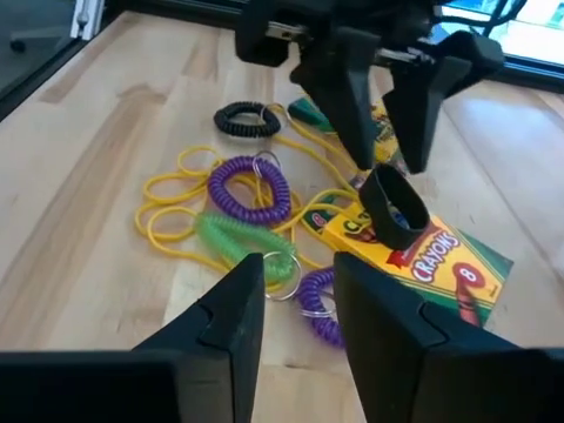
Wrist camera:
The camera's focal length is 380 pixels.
- For this image, determine the depth of the black coil. In mm, please. A rough figure will do. Digits only.
= 313
- What's the depth to the spot at pixel column 378, row 39 in mm? A rough figure will do. Digits only.
= 217
- Which is the more distant of the spot at pixel column 559, row 72 and the spot at pixel column 333, row 221?
= spot at pixel column 559, row 72
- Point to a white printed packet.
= not in view
